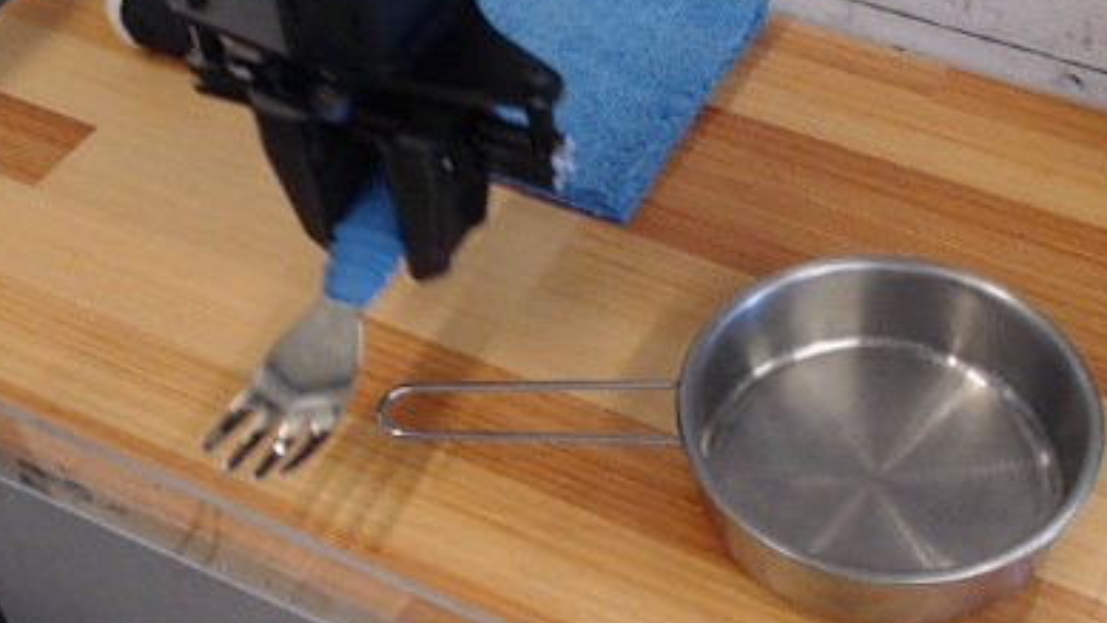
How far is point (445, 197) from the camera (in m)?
0.410
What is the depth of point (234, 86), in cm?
42.9
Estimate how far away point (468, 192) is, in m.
0.440
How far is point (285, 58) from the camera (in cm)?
40.3
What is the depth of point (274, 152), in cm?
42.4
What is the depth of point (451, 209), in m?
0.414
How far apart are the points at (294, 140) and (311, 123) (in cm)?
0.6
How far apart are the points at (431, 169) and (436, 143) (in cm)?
0.7
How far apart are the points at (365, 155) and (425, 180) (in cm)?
4.9
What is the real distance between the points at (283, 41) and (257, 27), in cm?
0.9
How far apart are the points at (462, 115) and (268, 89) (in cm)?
4.9
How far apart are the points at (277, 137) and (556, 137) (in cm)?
7.1
